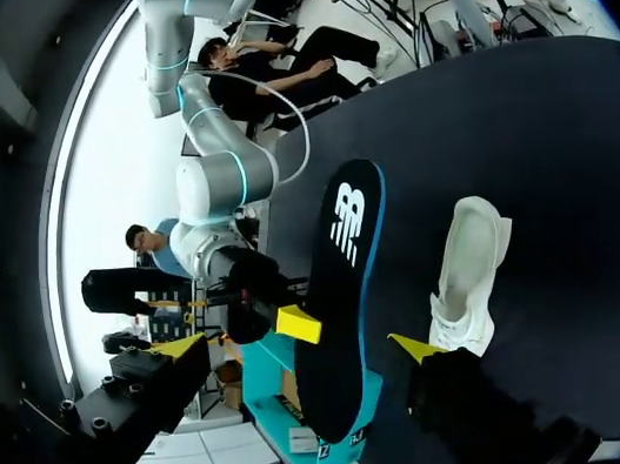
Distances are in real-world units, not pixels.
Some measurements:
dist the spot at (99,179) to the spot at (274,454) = 3.96 m
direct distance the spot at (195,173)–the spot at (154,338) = 2.71 m
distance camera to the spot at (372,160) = 0.55 m
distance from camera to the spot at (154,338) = 2.18 m
